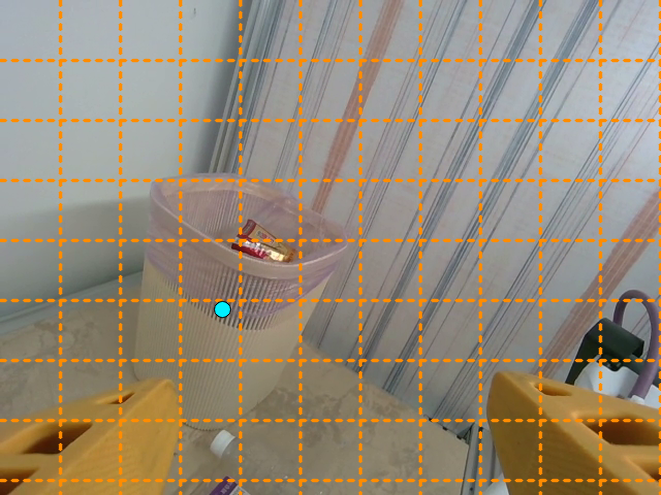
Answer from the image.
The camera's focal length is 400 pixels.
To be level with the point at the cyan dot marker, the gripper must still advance 32.9 cm.
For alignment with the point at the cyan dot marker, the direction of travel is left.
